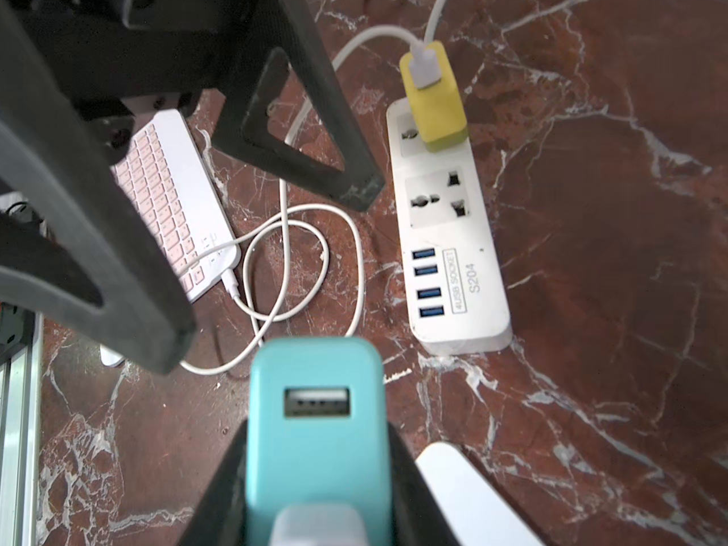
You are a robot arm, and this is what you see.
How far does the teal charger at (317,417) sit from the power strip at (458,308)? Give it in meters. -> ~0.148 m
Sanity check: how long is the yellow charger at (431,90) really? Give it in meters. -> 0.055 m, roughly.
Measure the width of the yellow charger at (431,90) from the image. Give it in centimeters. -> It's about 2.6 cm across.
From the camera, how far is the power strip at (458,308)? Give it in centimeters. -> It's roughly 19.7 cm from the lens.
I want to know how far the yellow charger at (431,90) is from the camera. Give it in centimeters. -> Roughly 20.8 cm.
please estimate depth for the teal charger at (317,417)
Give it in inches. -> The teal charger at (317,417) sits about 2.7 in away.
